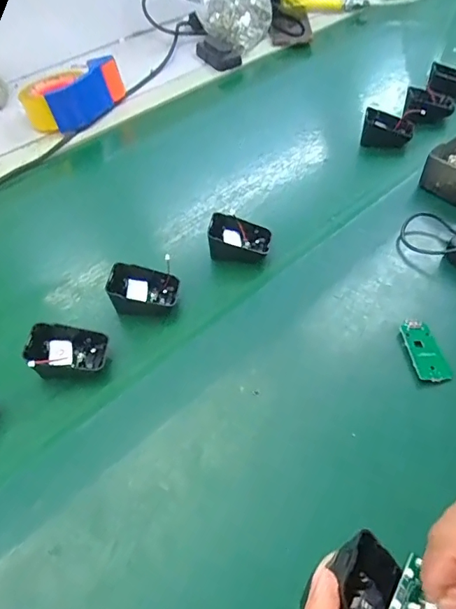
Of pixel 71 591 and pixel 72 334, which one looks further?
pixel 72 334

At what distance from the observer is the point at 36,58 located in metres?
1.229

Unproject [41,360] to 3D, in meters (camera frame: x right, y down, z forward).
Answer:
(-0.160, 0.048, 0.403)

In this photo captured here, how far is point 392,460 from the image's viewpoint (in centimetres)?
36.5

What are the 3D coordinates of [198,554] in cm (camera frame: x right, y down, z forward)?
(-2.1, 17.7, 33.2)

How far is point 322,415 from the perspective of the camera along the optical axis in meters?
0.393

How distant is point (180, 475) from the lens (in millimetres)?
360

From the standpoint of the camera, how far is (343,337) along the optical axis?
441 mm

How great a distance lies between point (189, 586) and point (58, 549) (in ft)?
0.318

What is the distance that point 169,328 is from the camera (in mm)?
463

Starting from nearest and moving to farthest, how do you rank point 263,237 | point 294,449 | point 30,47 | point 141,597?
point 141,597 < point 294,449 < point 263,237 < point 30,47

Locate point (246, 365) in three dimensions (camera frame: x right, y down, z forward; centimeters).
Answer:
(1.7, 5.5, 42.3)

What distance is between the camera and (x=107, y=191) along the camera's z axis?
822 mm

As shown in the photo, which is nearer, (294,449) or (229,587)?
(229,587)

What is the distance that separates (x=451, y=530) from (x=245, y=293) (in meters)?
0.304

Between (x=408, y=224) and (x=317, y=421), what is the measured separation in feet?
0.880

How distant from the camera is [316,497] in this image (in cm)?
35.1

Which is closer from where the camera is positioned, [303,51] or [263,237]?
[263,237]

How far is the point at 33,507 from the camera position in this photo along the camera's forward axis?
0.347 m

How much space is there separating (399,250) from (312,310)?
0.131 m

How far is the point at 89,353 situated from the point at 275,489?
20.6cm

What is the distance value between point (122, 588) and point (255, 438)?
5.56 inches

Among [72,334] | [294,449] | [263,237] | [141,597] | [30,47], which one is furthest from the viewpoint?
[30,47]
